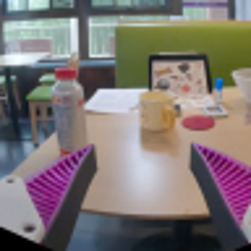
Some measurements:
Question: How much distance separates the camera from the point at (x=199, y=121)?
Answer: Approximately 0.586 metres

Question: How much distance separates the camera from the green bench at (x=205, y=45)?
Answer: Approximately 1.308 metres

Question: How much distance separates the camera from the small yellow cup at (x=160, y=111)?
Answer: Approximately 0.537 metres

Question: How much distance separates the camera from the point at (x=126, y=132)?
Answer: Approximately 0.557 metres

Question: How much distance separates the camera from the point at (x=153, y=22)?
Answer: Approximately 1.342 metres

